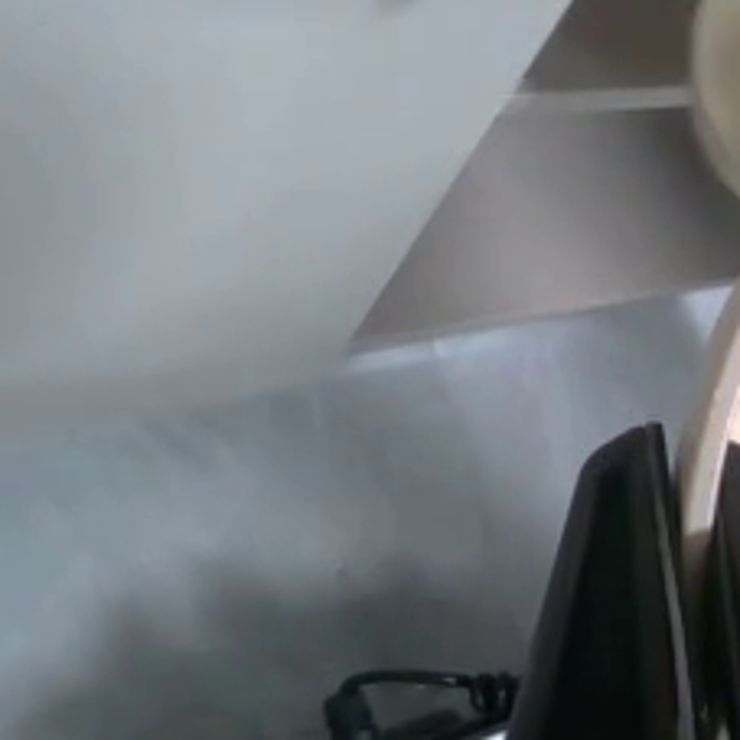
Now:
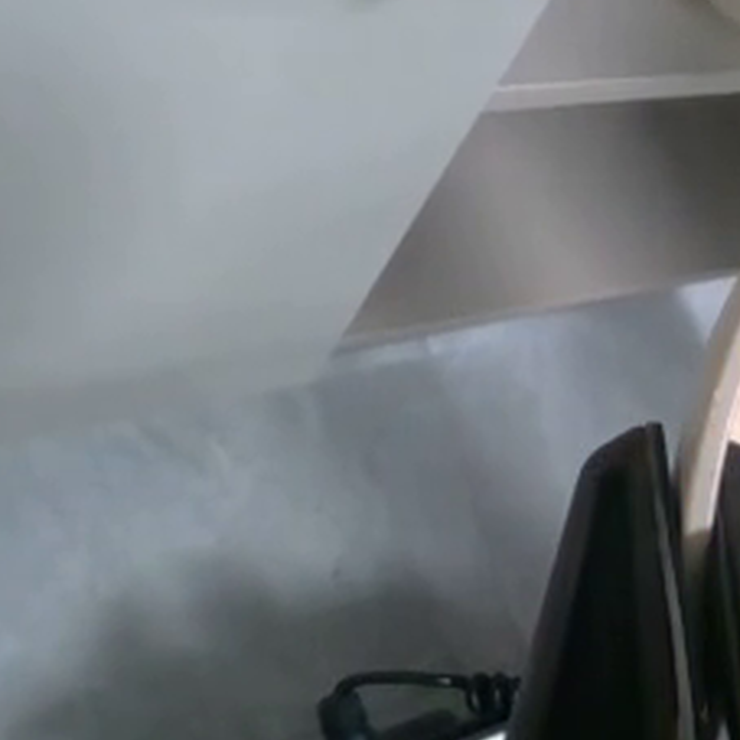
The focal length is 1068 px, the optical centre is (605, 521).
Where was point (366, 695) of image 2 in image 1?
[371, 694]
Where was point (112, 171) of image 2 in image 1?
[132, 172]
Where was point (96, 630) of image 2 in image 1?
[101, 627]
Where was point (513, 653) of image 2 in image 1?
[515, 653]
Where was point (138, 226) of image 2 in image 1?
[155, 227]
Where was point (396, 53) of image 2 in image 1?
[413, 60]
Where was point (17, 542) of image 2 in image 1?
[25, 539]
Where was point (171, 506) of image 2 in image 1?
[177, 505]
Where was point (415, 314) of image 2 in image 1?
[422, 318]
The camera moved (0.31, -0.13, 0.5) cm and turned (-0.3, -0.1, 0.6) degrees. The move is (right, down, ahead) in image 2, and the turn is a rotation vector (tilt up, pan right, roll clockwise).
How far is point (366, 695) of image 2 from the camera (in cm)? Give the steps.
Same point in image 1: (371, 694)
Lens distortion: small
Corrected for the turn = (371, 694) rotated by (0.3, 0.1, -0.6) degrees = (375, 691)
Shift in x = 375 − 366 = 9 px, too small to triangulate
Depth ≈ 57.6 cm
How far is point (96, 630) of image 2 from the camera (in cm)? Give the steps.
Same point in image 1: (101, 627)
Lens distortion: small
Corrected for the turn = (101, 627) rotated by (0.3, 0.1, -0.6) degrees = (105, 627)
Shift in x = 105 − 96 = 9 px, too small to triangulate
Depth ≈ 69.4 cm
